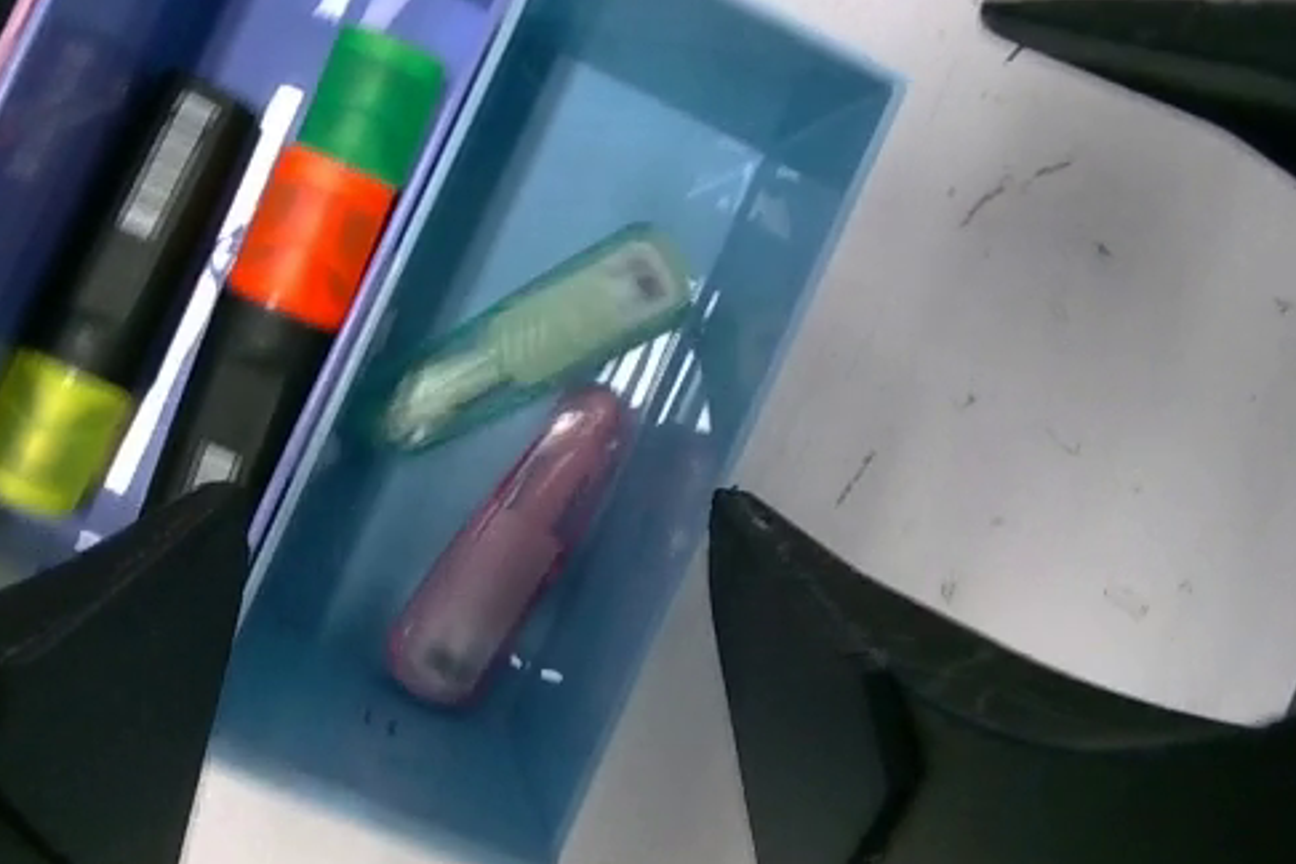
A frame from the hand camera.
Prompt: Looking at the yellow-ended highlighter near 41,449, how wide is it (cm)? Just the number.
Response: 2.8

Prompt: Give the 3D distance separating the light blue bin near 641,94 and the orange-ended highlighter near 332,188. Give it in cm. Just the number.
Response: 8.6

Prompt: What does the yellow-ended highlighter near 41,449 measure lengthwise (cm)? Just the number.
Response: 10.4

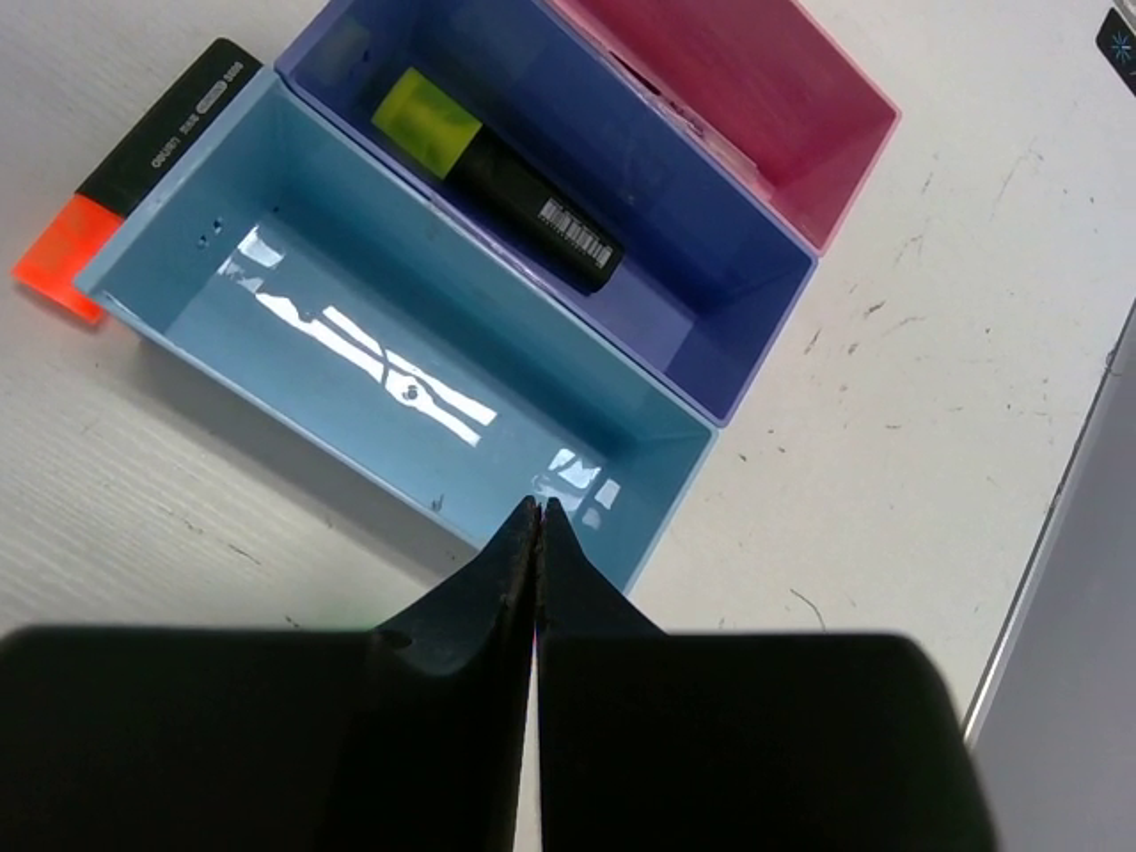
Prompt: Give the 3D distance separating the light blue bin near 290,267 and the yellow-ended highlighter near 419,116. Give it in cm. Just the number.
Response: 7.2

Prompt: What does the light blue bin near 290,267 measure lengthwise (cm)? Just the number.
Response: 16.6

